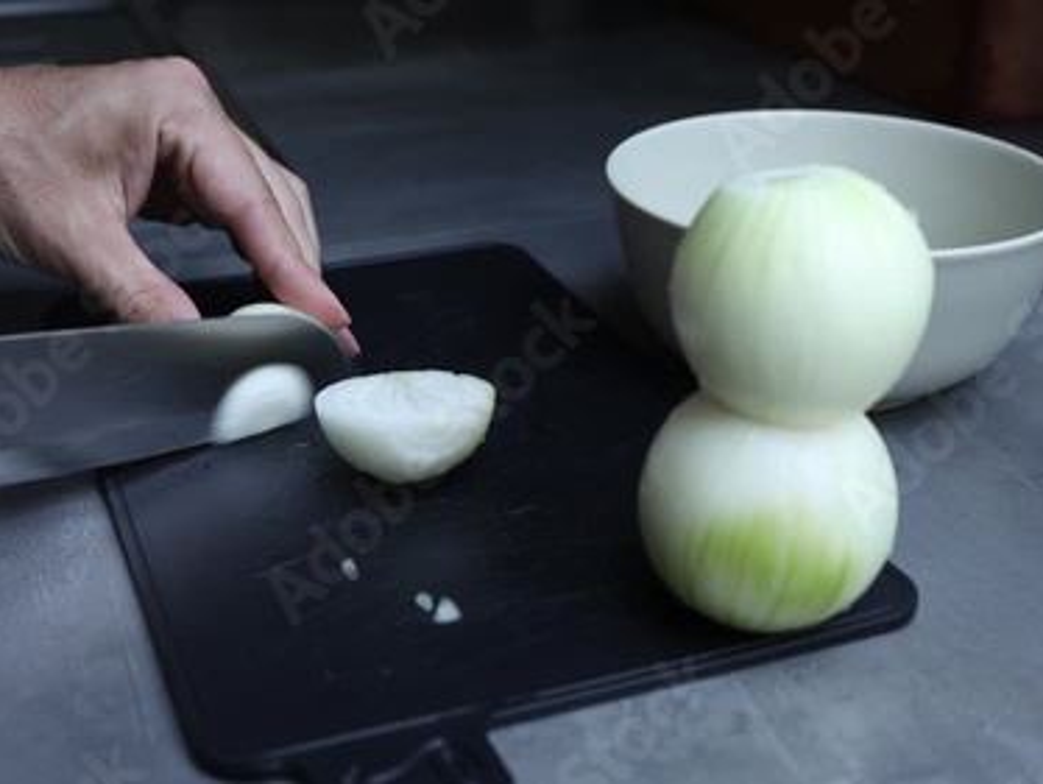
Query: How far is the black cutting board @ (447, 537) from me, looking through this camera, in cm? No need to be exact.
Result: 79 cm.
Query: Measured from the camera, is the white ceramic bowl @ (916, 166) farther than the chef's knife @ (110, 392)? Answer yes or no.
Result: Yes.
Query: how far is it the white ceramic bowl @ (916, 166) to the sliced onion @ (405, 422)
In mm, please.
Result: 291 mm.
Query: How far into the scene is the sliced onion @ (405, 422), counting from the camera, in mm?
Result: 796 mm.
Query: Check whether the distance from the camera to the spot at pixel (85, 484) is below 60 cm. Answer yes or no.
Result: No.
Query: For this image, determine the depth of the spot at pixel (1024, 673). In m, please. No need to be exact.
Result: 0.73 m.
